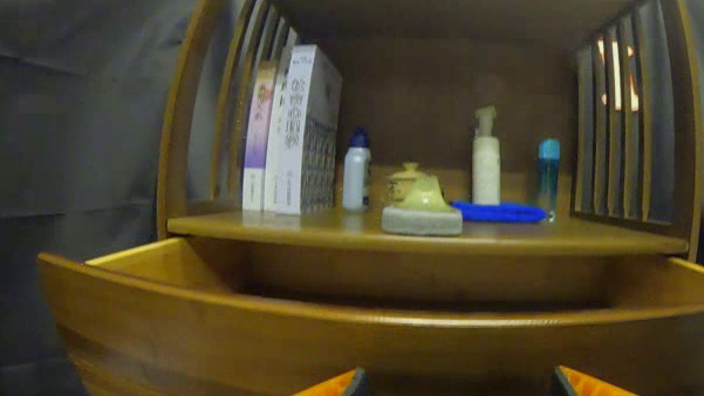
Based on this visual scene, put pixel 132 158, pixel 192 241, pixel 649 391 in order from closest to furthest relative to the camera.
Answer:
pixel 649 391
pixel 192 241
pixel 132 158

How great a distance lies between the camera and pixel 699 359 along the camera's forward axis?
114mm

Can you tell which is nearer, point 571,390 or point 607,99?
point 571,390

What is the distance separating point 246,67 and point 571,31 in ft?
1.665

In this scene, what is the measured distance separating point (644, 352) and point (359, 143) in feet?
1.557

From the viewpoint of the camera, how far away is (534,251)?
0.965 feet

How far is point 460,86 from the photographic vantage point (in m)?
0.636

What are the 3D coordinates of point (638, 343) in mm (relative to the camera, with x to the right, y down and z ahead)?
(123, 76, 123)

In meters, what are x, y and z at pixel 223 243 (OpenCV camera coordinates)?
(-0.156, 0.058, 0.438)

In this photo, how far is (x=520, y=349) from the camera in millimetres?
136

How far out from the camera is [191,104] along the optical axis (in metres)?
0.385

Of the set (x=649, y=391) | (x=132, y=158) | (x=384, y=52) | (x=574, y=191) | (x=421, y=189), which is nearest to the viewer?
(x=649, y=391)

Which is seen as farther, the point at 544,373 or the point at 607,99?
the point at 607,99

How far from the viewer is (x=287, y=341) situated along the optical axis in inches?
6.26

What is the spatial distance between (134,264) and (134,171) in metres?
0.706

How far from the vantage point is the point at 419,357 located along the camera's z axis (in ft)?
0.479

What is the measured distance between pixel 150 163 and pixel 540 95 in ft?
3.018

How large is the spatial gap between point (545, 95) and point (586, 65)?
102mm

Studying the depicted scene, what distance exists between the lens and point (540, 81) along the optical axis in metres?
0.609

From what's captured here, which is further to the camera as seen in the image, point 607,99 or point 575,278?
point 607,99

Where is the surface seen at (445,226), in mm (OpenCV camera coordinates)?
(81, 29, 329)

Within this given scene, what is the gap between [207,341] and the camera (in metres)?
0.170

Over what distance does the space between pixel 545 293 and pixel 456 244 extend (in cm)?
21.3
